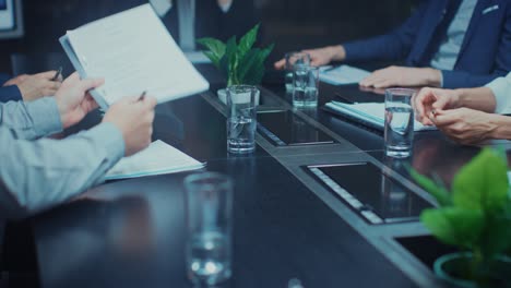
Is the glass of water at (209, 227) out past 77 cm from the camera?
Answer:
Yep.
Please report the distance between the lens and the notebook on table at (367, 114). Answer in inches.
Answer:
86.3 in.
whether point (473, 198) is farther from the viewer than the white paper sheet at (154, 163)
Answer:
Nope.
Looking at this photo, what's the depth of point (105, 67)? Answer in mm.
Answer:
1865 mm.
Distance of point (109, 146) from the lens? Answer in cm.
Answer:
165.6 cm.
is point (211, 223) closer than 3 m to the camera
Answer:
Yep.
